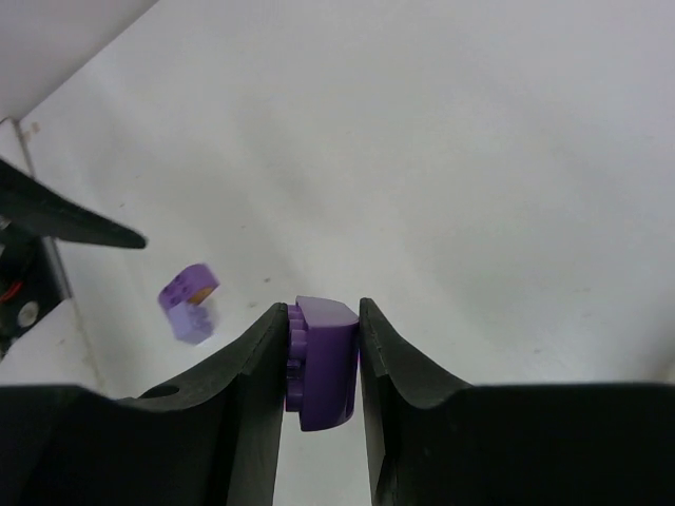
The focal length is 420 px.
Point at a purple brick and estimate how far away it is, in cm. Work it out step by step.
Position in the image: (188, 318)
Edge pixels: (182, 303), (198, 343)
Size in pixels = √((198 - 182)² + (343 - 303)²) = 43 px
True size ≈ 4.2 cm
Distance from the camera = focal length × true size / size in pixels = 420 × 4.2 / 43 = 41.0 cm
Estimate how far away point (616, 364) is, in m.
0.285
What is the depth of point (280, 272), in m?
0.401
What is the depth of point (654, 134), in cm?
32.9
